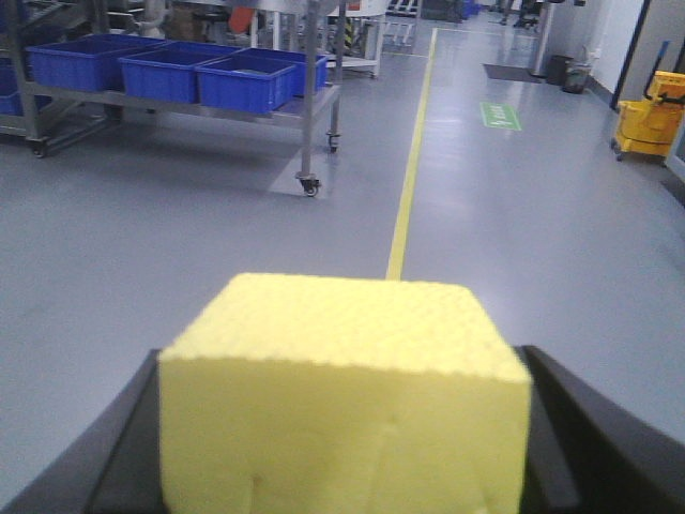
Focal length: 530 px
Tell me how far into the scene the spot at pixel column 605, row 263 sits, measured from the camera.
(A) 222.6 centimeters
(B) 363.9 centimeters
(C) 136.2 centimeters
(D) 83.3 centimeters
(A)
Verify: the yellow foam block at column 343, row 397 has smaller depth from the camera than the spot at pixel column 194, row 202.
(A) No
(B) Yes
(B)
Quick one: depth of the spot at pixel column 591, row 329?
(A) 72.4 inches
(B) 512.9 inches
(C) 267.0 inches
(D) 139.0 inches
(A)
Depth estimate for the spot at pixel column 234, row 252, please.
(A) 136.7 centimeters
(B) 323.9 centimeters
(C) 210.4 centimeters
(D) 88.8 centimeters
(C)
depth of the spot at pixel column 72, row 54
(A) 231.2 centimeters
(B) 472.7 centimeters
(A)
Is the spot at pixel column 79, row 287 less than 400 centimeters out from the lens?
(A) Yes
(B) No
(A)
